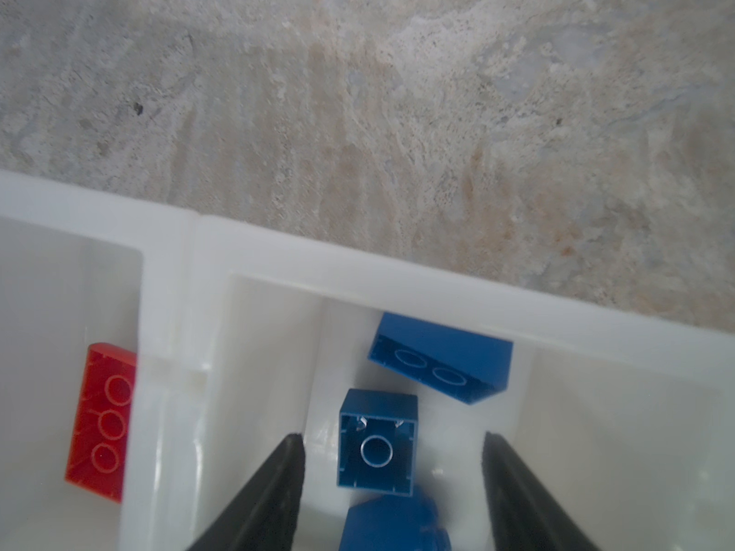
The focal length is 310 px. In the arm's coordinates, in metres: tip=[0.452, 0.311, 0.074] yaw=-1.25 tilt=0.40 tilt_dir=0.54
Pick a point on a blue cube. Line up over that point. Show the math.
Blue cube: at (377, 416)
Going straight down, the gripper lands at: (401, 380)
Error right in the picture ≈ -0.008 m
Error up in the picture ≈ -0.006 m
Picture right, in the arm's axes = (cos(yaw), sin(yaw)) = (cos(-1.25), sin(-1.25)) = (0.315, -0.949)
Picture up, in the arm's axes = (-sin(yaw), cos(yaw)) = (0.949, 0.315)
Move = error right × picture right + error up × picture up = -0.008 × (0.315, -0.949) + (-0.006) × (0.949, 0.315) = (-0.008, 0.006) m
New position = tip + move = (0.452, 0.311) + (-0.008, 0.006) = (0.444, 0.317) m
Length of the move = √((-0.008)² + 0.006²) = 0.010 m
Lined up before the move (within 0.02 m)? 0.010 < 0.02, so yes
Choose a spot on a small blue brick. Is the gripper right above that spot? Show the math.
Small blue brick: at (393, 523)
Going straight down, the gripper lands at: (401, 380)
Error right in the picture ≈ -0.003 m
Error up in the picture ≈ -0.055 m
Picture right, in the arm's axes = (cos(yaw), sin(yaw)) = (cos(-1.25), sin(-1.25)) = (0.315, -0.949)
Picture up, in the arm's axes = (-sin(yaw), cos(yaw)) = (0.949, 0.315)
Move = error right × picture right + error up × picture up = -0.003 × (0.315, -0.949) + (-0.055) × (0.949, 0.315) = (-0.053, -0.014) m
New position = tip + move = (0.452, 0.311) + (-0.053, -0.014) = (0.399, 0.297) m
Length of the move = √((-0.053)² + (-0.014)²) = 0.055 m
Lined up (within 0.02 m)? 0.055 ≥ 0.02, so no
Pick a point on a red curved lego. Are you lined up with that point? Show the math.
Red curved lego: at (96, 460)
Going straight down, the gripper lands at: (401, 380)
Error right in the picture ≈ -0.140 m
Error up in the picture ≈ -0.032 m
Picture right, in the arm's axes = (cos(yaw), sin(yaw)) = (cos(-1.25), sin(-1.25)) = (0.315, -0.949)
Picture up, in the arm's axes = (-sin(yaw), cos(yaw)) = (0.949, 0.315)
Move = error right × picture right + error up × picture up = -0.140 × (0.315, -0.949) + (-0.032) × (0.949, 0.315) = (-0.074, 0.123) m
New position = tip + move = (0.452, 0.311) + (-0.074, 0.123) = (0.378, 0.434) m
Length of the move = √((-0.074)² + 0.123²) = 0.144 m
Lined up (within 0.02 m)? 0.144 ≥ 0.02, so no
